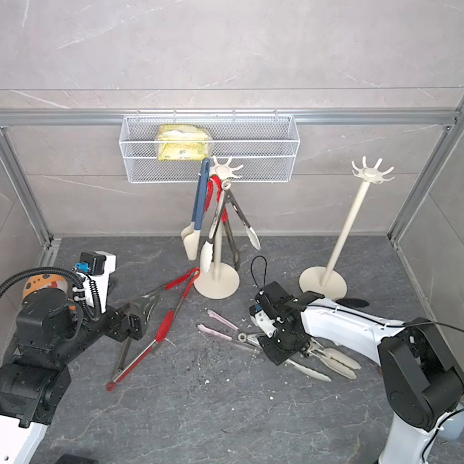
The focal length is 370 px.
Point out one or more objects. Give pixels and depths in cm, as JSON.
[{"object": "yellow packet in basket", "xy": [177, 142], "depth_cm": 88.8}, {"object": "white wire mesh basket", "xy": [174, 148], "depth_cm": 87.5}]
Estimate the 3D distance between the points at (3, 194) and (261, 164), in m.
0.722
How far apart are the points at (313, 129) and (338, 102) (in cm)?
8.8
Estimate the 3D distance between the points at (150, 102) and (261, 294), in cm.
55.5
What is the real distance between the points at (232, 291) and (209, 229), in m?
0.292
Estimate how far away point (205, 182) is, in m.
0.797
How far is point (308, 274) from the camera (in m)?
1.131
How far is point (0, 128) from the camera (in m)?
0.947
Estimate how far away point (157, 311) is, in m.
1.048
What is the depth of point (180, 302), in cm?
103.7
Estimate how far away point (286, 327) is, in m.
0.709
